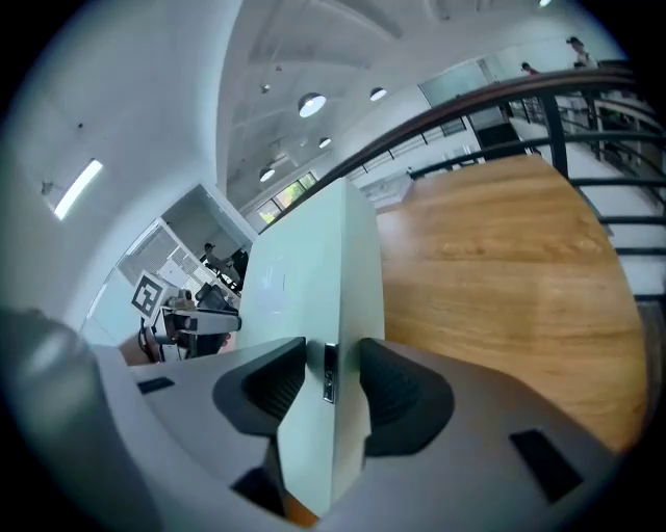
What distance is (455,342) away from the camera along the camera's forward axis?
0.158m

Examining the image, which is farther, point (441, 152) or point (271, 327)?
point (441, 152)

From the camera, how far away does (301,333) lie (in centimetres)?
11.0

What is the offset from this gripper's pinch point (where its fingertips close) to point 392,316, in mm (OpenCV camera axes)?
(107, 38, 140)

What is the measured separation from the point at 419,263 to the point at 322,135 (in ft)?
23.687

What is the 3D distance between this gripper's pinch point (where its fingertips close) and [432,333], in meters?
0.171

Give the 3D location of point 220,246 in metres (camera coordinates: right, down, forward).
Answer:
(-3.318, -0.460, 3.975)

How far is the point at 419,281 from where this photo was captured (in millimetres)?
260

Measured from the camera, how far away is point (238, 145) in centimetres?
338.6

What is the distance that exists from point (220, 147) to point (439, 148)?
596.5cm

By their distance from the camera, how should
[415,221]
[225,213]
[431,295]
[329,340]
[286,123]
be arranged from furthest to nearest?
[286,123], [225,213], [415,221], [431,295], [329,340]

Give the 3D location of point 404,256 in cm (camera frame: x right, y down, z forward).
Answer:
(15.7, -1.4, 32.9)

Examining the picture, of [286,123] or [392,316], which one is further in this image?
[286,123]

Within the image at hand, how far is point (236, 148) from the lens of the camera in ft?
11.177

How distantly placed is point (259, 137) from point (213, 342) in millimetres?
5648

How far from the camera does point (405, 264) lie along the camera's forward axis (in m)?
0.310

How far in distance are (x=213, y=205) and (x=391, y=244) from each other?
3310 millimetres

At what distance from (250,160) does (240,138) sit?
144.7 centimetres

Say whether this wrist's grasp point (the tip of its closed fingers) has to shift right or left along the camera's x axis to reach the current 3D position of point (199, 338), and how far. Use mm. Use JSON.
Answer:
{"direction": "left", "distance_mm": 228}

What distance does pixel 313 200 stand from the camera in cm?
13.6

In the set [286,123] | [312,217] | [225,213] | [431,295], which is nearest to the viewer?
[312,217]

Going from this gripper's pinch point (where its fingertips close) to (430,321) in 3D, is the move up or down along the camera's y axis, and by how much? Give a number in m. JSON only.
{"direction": "down", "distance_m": 0.034}

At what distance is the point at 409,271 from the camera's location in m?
0.290

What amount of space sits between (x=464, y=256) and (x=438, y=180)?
40.3 centimetres

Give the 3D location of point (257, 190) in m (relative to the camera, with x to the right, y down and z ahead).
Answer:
(-2.665, -2.525, 4.883)

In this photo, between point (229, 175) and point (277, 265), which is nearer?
point (277, 265)

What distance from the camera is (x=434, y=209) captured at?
371 millimetres
